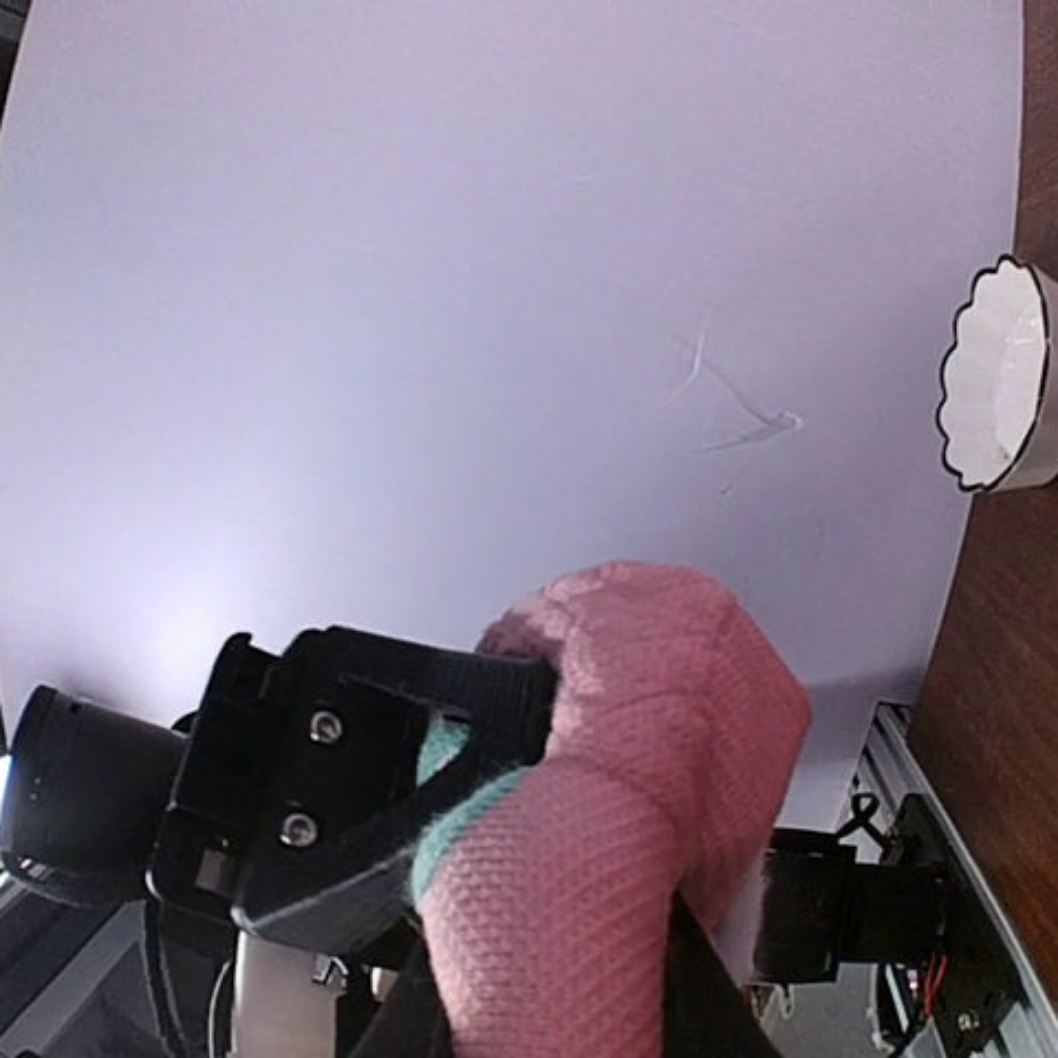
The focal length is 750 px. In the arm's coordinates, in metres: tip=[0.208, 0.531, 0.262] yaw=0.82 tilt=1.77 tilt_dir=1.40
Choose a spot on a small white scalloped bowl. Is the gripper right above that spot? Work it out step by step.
Small white scalloped bowl: at (1021, 358)
Where the gripper would land: (563, 924)
Gap right in the picture: about 0.357 m
Gap up in the picture: about 0.168 m
Picture right, in the arm's axes = (cos(yaw), sin(yaw)) = (cos(0.82), sin(0.82)) = (0.682, 0.731)
Picture up, in the arm's axes = (-sin(yaw), cos(yaw)) = (-0.731, 0.682)
Move = gap right * picture right + gap up * picture up = 0.357 * (0.682, 0.731) + 0.168 * (-0.731, 0.682) = (0.121, 0.376) m
Goal = tip + move = (0.208, 0.531) + (0.121, 0.376) = (0.329, 0.907) m
Length of the move = sqrt(0.121^2 + 0.376^2) = 0.395 m
Lined up (within 0.02 m)? 0.395 >= 0.02, so no
